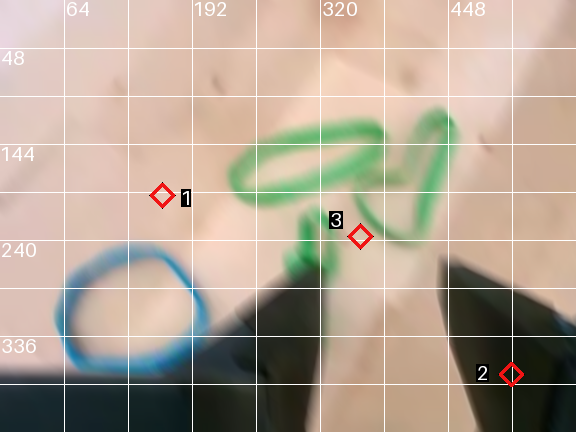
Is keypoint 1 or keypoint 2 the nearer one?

keypoint 2

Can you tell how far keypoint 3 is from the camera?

roughly 20 centimetres

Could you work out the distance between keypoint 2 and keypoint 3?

roughly 13 centimetres

